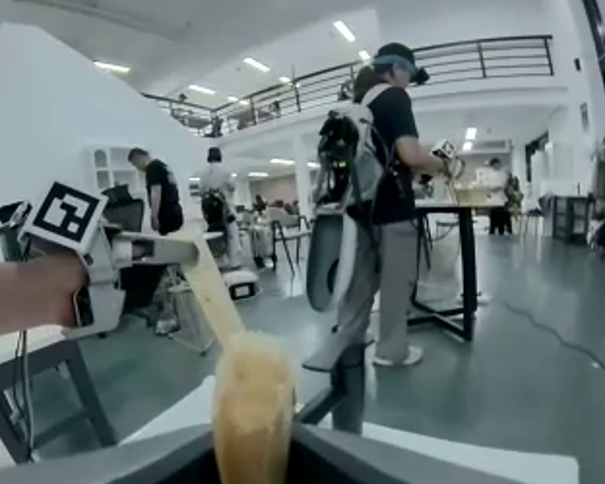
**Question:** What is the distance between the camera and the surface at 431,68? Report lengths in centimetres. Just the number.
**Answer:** 513.6

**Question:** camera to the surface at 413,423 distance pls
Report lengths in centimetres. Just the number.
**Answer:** 97.0

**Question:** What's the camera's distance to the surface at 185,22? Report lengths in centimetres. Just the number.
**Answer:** 560.6

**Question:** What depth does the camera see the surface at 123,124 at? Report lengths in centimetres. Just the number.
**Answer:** 369.1

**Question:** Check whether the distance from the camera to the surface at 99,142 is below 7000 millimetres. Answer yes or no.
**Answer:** Yes

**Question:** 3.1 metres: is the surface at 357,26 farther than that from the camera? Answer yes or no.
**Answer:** Yes

